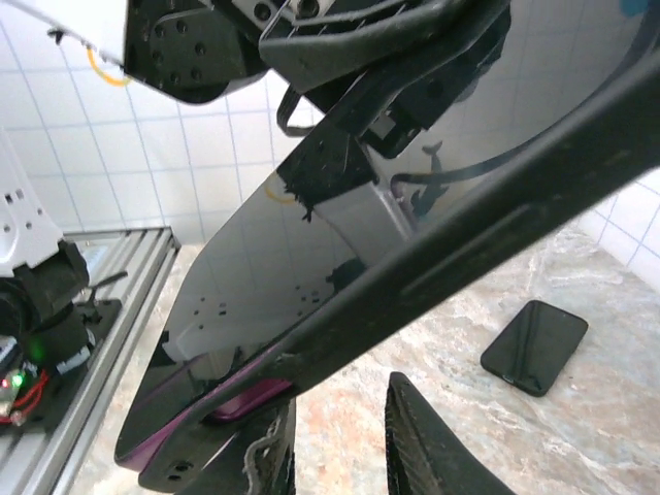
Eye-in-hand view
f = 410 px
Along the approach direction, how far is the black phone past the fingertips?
0.291 m
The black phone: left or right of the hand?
Right
